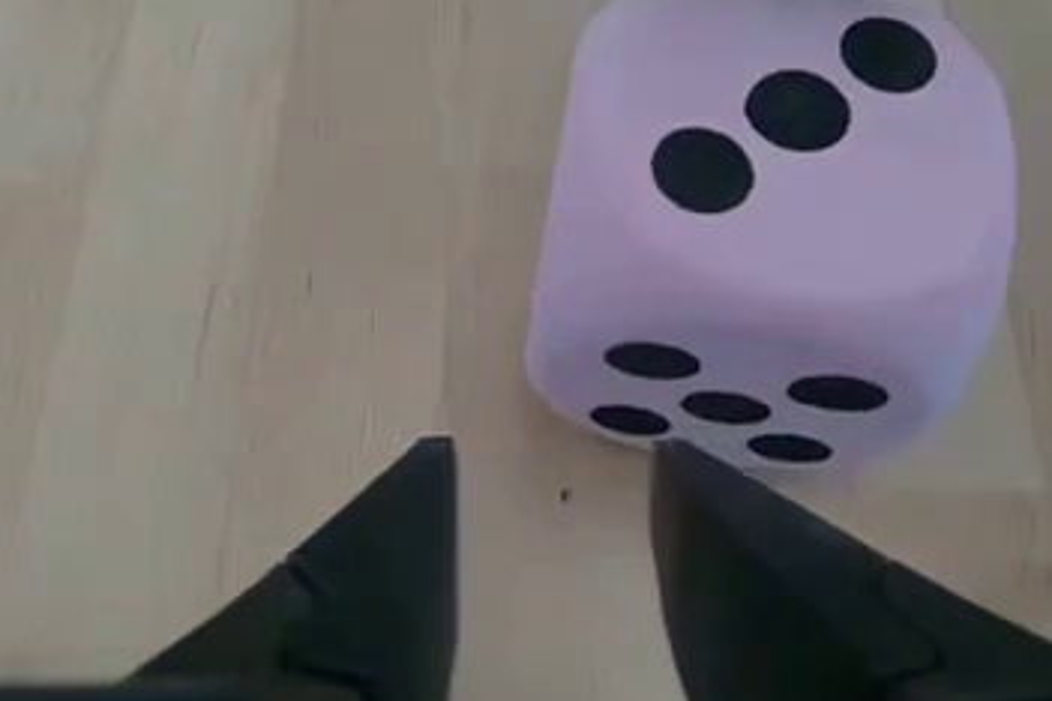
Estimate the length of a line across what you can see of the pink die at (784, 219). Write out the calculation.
Actual size: about 7.6 cm
Opposite edges: (557, 180), (1009, 258)
Size in pixels = sqrt((1009 - 557)^2 + (258 - 180)^2) = 459 px
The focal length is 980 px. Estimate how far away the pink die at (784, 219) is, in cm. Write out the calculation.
Depth = focal length * actual size / size in pixels = 980 * 7.6 / 459 = 16.2 cm
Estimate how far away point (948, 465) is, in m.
0.225
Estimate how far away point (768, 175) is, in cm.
16.3
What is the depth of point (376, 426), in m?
0.227
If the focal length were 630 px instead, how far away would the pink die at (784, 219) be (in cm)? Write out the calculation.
Depth = focal length * actual size / size in pixels = 630 * 7.6 / 459 = 10.4 cm
